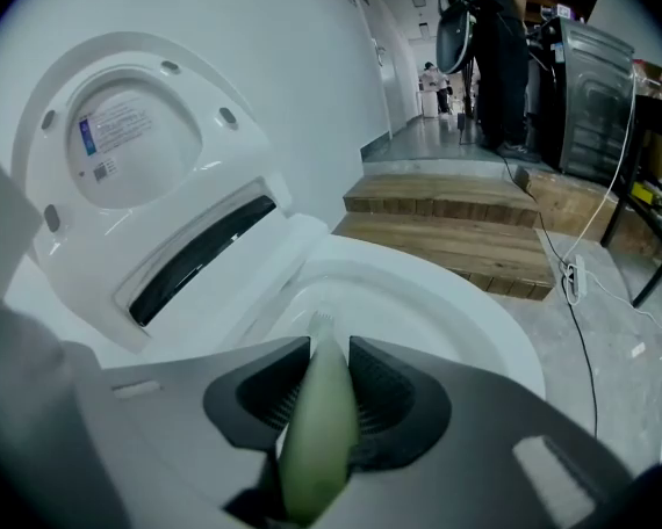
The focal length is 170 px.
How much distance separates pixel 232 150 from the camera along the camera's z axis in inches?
8.76

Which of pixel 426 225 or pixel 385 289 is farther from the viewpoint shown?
pixel 426 225

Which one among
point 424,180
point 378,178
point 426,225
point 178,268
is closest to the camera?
point 178,268

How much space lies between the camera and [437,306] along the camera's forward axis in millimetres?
222

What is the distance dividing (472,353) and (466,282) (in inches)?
3.75

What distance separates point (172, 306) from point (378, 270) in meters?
0.309

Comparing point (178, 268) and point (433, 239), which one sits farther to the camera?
point (433, 239)

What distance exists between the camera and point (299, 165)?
62.4cm

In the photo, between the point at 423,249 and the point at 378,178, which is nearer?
the point at 423,249

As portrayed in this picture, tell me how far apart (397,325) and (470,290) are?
143 millimetres

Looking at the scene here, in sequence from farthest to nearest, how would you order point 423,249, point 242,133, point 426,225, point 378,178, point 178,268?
point 378,178, point 426,225, point 423,249, point 242,133, point 178,268

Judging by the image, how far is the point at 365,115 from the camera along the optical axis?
0.988 meters

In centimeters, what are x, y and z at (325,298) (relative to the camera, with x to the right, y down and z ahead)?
(-1.2, 7.6, 38.4)

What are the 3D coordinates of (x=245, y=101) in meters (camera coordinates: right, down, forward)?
(-0.159, -0.297, 0.224)

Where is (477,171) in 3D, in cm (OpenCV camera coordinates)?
(83.2, -51.1, 72.7)

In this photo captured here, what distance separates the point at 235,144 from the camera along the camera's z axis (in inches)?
8.79

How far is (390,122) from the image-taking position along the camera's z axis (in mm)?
1435

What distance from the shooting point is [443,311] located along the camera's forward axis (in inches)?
8.51

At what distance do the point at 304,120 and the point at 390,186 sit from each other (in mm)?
573

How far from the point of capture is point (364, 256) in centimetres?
30.1

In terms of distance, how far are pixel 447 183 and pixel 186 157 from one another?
41.93 inches

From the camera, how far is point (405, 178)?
0.931 m

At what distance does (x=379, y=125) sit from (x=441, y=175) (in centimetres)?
81.1
